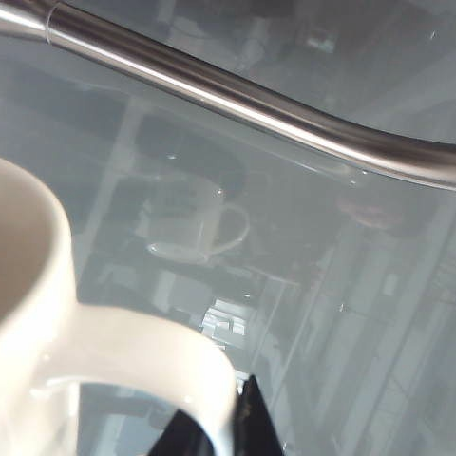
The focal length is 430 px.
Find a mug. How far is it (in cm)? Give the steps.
Position in the image: (187, 208)
Opposite edges: (147, 208), (246, 234)
Size in pixels = sqrt((246 - 147)^2 + (234 - 208)^2) = 102 px
Real size ≈ 7.8 cm
Distance from the camera = focal length * real size / size in pixels = 430 * 7.8 / 102 = 32.9 cm
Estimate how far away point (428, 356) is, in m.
0.361
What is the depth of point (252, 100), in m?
0.246
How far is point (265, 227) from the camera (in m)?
0.334
